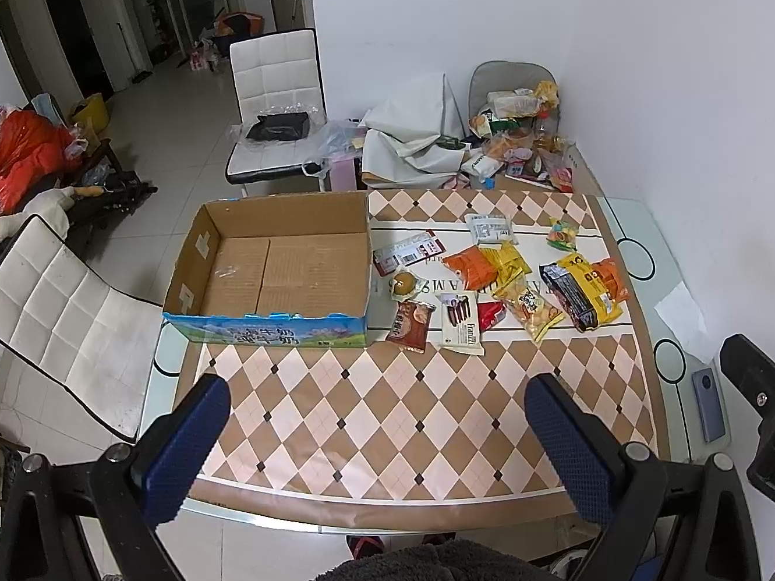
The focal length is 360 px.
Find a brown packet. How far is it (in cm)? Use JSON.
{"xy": [410, 324], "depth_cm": 59.4}
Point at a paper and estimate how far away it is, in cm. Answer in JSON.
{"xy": [680, 310], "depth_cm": 58.0}
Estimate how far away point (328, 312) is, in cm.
60.7
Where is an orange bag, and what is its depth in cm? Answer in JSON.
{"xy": [470, 266], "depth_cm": 64.5}
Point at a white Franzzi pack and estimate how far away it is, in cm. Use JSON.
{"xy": [462, 324], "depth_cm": 59.4}
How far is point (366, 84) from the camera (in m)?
1.28
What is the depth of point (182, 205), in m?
1.80
